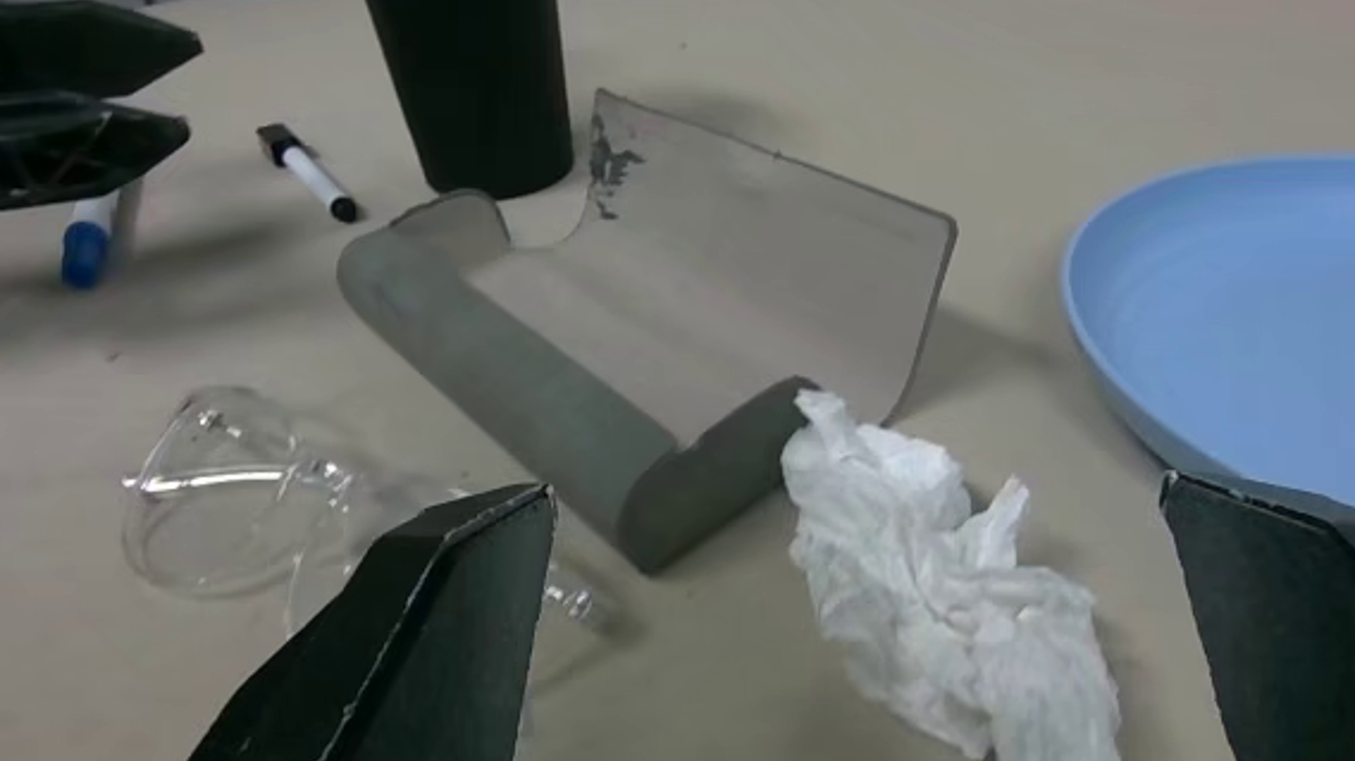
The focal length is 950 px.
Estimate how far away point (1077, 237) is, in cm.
24.9
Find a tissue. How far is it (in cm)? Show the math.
Position in the image: (979, 645)
Endpoints: (862, 689), (1051, 573)
Apparent size = √((1051 − 862)² + (689 − 573)²) = 222 px
Real size ≈ 3.9 cm
Depth = focal length × real size ÷ apparent size = 950 × 3.9 ÷ 222 = 16.7 cm
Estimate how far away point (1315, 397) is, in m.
0.22
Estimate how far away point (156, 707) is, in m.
0.18
